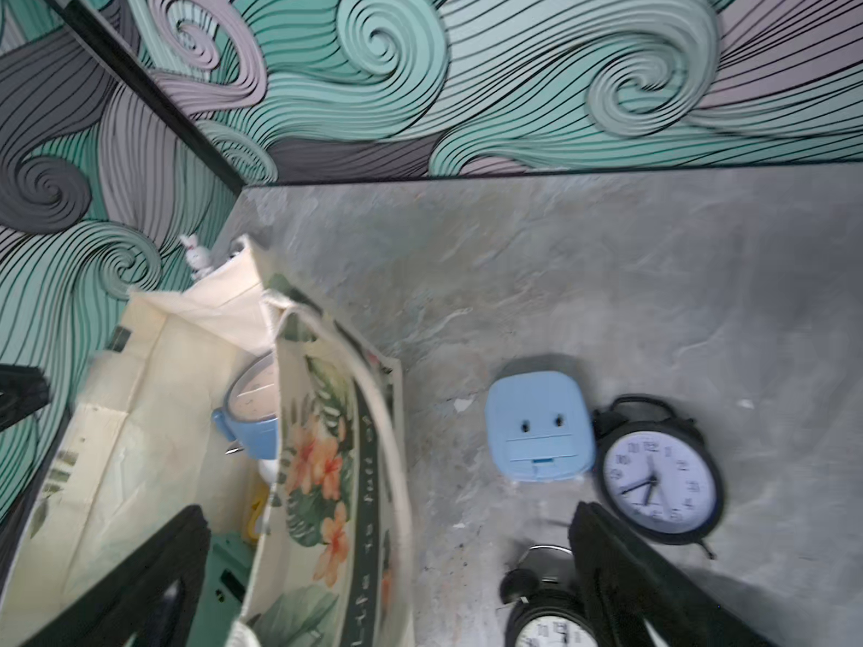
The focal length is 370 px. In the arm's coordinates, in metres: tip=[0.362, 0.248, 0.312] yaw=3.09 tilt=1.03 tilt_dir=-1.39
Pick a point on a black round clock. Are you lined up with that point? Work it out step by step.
Black round clock: at (656, 479)
Going straight down, the gripper lands at: (506, 539)
Error right in the image ≈ 0.130 m
Error up in the image ≈ 0.041 m
Image right, in the arm's axes = (cos(yaw), sin(yaw)) = (cos(3.09), sin(3.09)) = (-0.999, 0.052)
Image up, in the arm's axes = (-sin(yaw), cos(yaw)) = (-0.052, -0.999)
Move = error right · image right + error up · image up = 0.130 · (-0.999, 0.052) + 0.041 · (-0.052, -0.999) = (-0.132, -0.034) m
Goal = tip + move = (0.362, 0.248) + (-0.132, -0.034) = (0.230, 0.214) m
Distance to move = √((-0.132)² + (-0.034)²) = 0.136 m
Lined up (within 0.02 m)? 0.136 ≥ 0.02, so no
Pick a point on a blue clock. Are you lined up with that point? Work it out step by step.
Blue clock: at (540, 424)
Going straight down, the gripper lands at: (506, 539)
Error right in the image ≈ 0.047 m
Error up in the image ≈ 0.086 m
Image right, in the arm's axes = (cos(yaw), sin(yaw)) = (cos(3.09), sin(3.09)) = (-0.999, 0.052)
Image up, in the arm's axes = (-sin(yaw), cos(yaw)) = (-0.052, -0.999)
Move = error right · image right + error up · image up = 0.047 · (-0.999, 0.052) + 0.086 · (-0.052, -0.999) = (-0.051, -0.083) m
Goal = tip + move = (0.362, 0.248) + (-0.051, -0.083) = (0.311, 0.165) m
Distance to move = √((-0.051)² + (-0.083)²) = 0.097 m
Lined up (within 0.02 m)? 0.097 ≥ 0.02, so no
